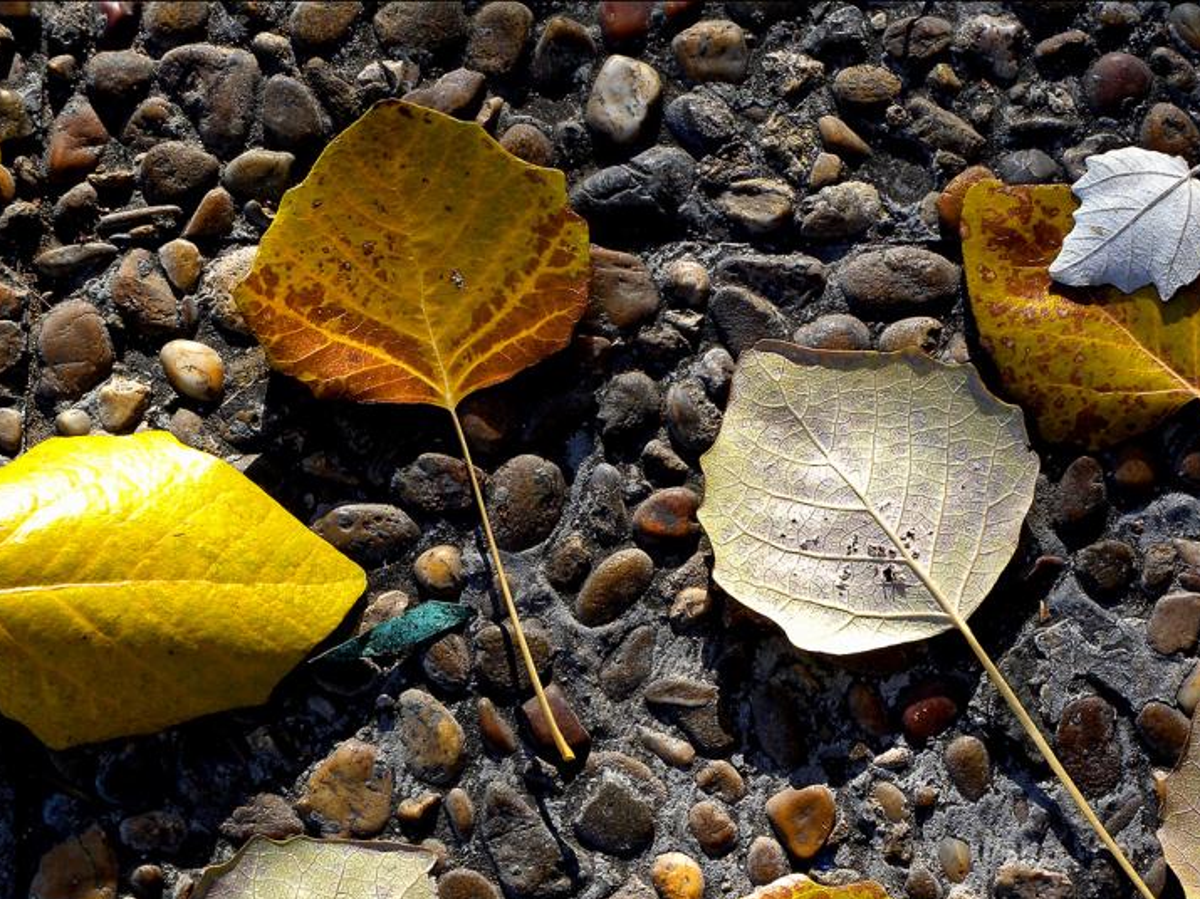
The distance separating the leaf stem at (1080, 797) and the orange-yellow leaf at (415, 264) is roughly 132 mm.
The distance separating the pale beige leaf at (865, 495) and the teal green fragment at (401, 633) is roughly 75 mm.
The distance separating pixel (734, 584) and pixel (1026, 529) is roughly 48 mm.
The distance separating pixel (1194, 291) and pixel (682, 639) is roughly 98 mm.
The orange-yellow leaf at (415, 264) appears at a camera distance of 289 mm.
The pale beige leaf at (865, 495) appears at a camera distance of 289 mm.
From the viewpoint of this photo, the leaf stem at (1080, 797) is 292 mm away.
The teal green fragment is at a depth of 293 mm.
